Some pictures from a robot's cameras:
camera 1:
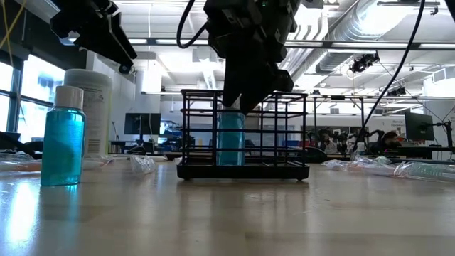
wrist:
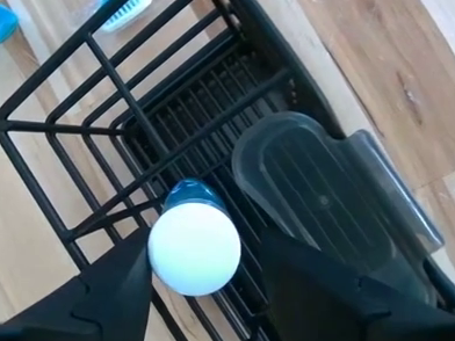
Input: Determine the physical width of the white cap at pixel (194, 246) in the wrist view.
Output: 21 mm.
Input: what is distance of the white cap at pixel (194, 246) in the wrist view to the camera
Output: 88 mm.
